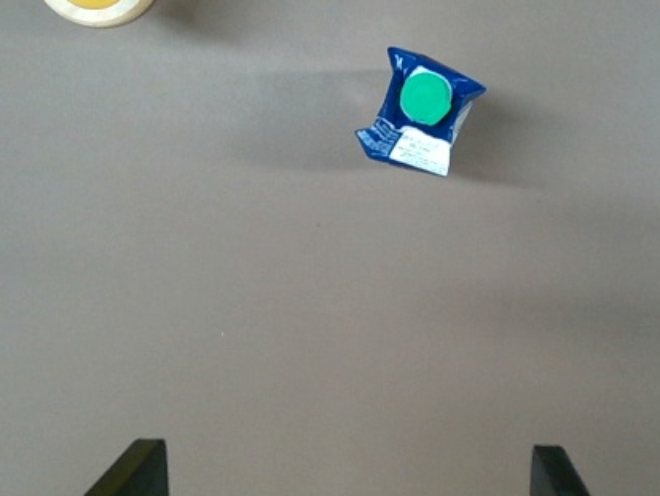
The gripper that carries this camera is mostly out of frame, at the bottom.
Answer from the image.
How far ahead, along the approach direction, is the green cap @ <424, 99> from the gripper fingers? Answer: 9.4 inches
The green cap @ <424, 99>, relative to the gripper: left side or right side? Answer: Right
